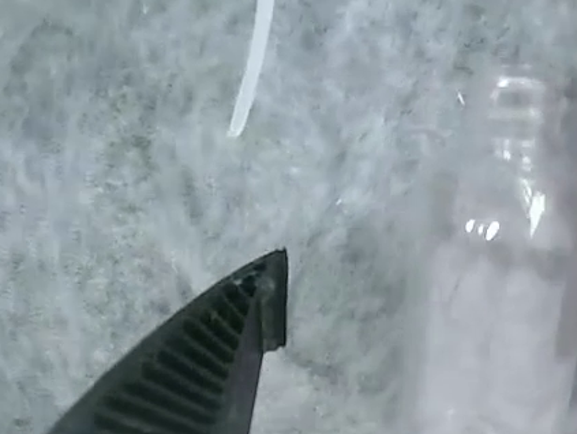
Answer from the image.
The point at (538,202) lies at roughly 15.8 centimetres from the camera.
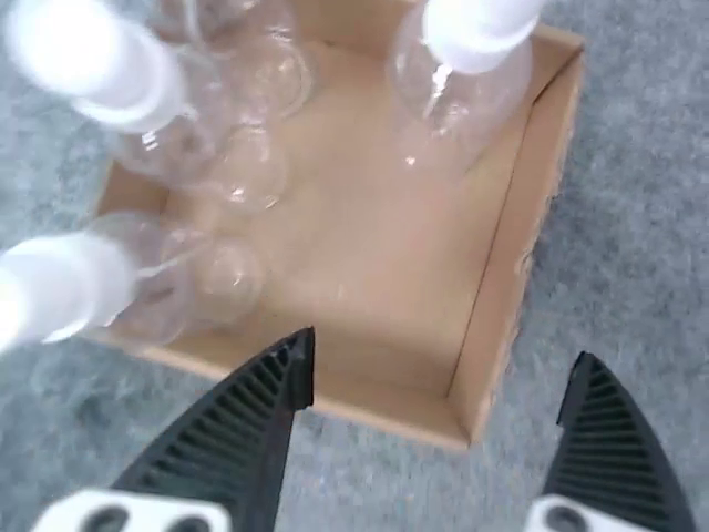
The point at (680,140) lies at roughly 25.9 centimetres from the camera.
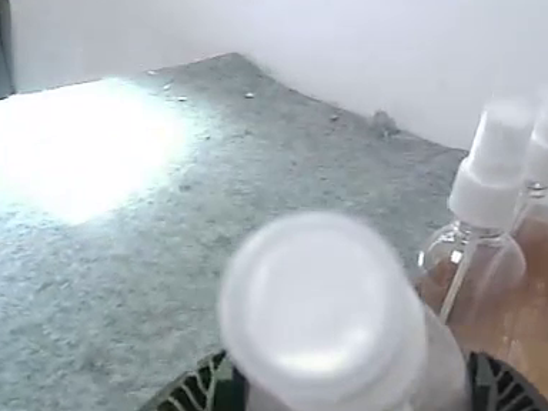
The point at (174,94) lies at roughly 72.6 centimetres from the camera.
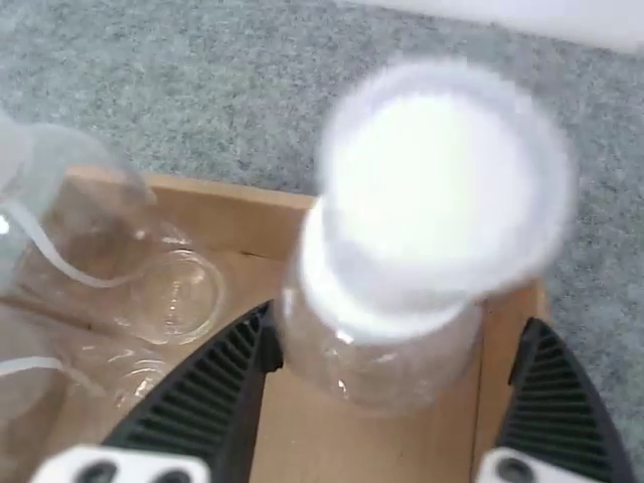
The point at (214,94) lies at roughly 27.0 centimetres from the camera.
